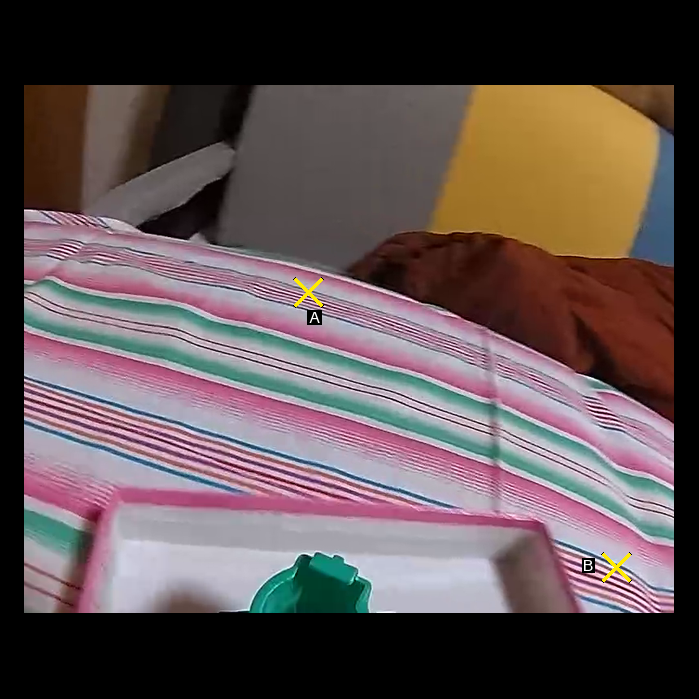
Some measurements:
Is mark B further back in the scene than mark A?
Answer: Nope
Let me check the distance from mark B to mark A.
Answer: 11.4 inches
